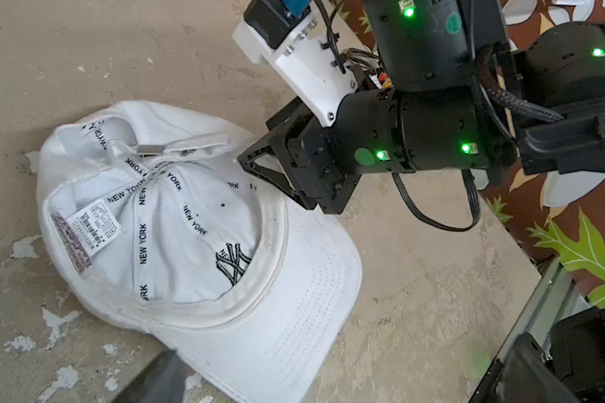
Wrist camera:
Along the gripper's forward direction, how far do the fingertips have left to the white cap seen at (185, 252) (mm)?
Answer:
211 mm along the approach axis.
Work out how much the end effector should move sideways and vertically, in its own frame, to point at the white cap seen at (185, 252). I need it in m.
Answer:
It's 0.140 m left and 0.147 m down in the gripper's frame.
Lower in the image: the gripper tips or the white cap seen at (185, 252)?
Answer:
The gripper tips are lower in the image.
